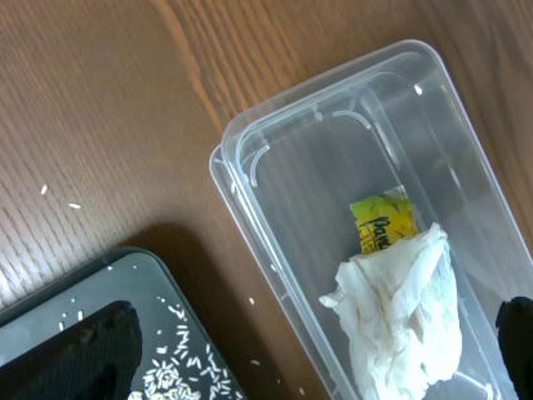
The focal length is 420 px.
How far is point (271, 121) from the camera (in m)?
0.314
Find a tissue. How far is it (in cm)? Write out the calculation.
Location: (392, 301)
Opposite edges: (349, 344), (456, 301)
Size in pixels = sqrt((456 - 349)**2 + (344 - 301)**2) = 115 px
Physical size ~ 8.8 cm
Distance from the camera = focal length * physical size / size in pixels = 420 * 8.8 / 115 = 32.1 cm
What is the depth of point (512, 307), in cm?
8.7
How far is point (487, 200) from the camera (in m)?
0.366
